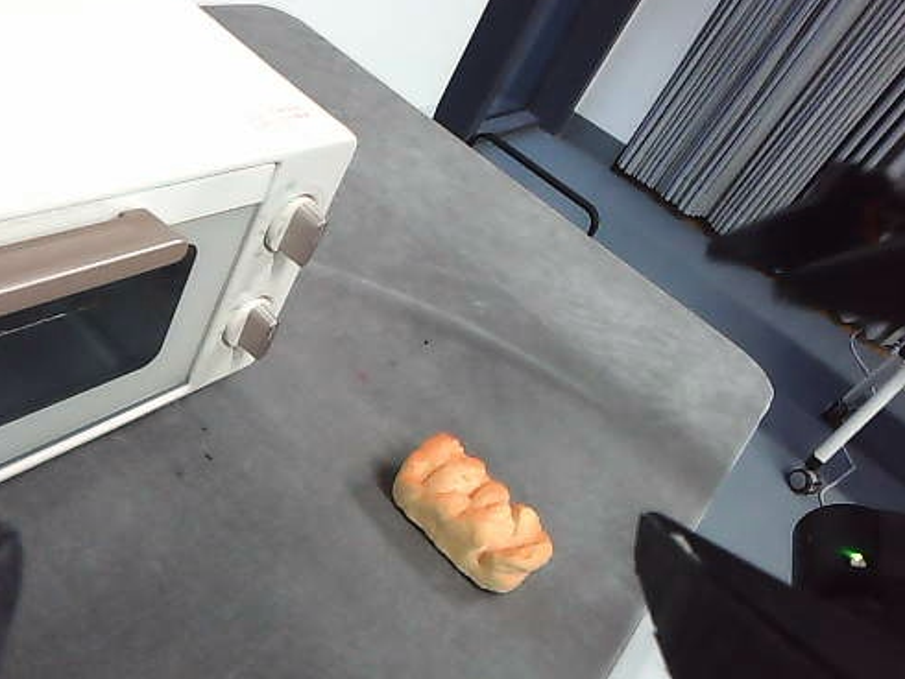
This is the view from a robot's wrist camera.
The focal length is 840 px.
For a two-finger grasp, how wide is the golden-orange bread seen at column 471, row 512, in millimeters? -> My estimate is 58 mm.
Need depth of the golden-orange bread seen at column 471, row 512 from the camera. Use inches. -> I'd say 20.3 in.
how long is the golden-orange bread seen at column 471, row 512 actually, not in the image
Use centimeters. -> It measures roughly 10.3 cm.
